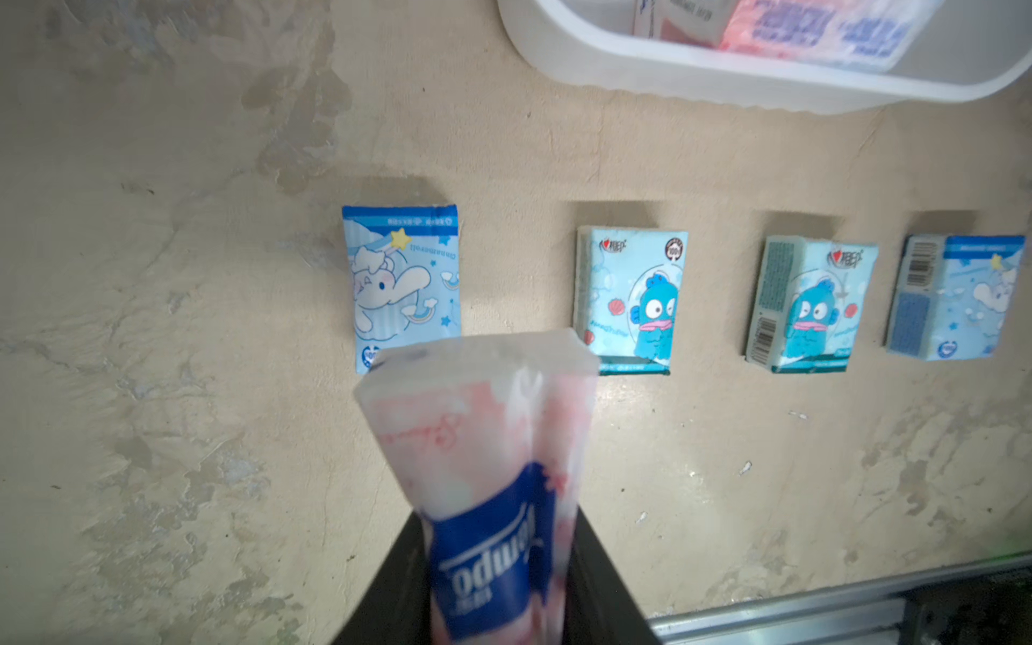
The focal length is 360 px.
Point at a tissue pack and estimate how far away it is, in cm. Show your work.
Position in the image: (629, 260)
Edges: (625, 372), (633, 228)
Apparent size = sqrt((633 - 625)^2 + (372 - 228)^2) = 144 px
Real size: about 6.9 cm
Distance from the camera = focal length * real size / apparent size = 360 * 6.9 / 144 = 17.2 cm
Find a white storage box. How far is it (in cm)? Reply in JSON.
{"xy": [557, 28], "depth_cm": 12.3}
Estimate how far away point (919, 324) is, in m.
0.228
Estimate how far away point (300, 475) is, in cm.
20.2
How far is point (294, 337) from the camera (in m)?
0.188
